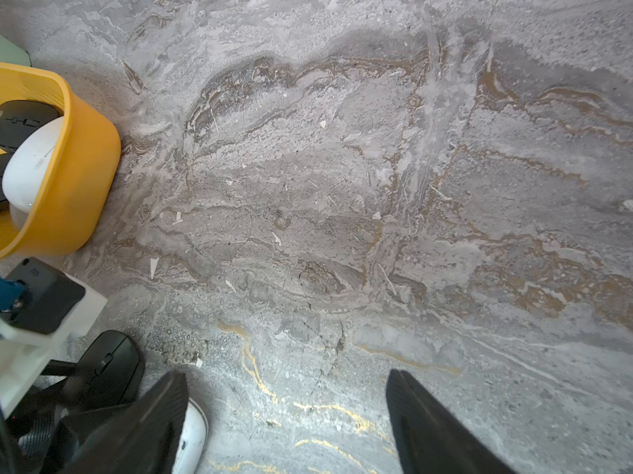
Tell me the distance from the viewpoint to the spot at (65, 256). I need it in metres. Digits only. 0.261
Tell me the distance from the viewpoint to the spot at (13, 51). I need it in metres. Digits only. 0.305
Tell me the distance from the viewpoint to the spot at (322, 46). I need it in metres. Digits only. 0.238
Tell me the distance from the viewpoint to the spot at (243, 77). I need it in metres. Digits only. 0.249
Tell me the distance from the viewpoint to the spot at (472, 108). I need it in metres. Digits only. 0.207
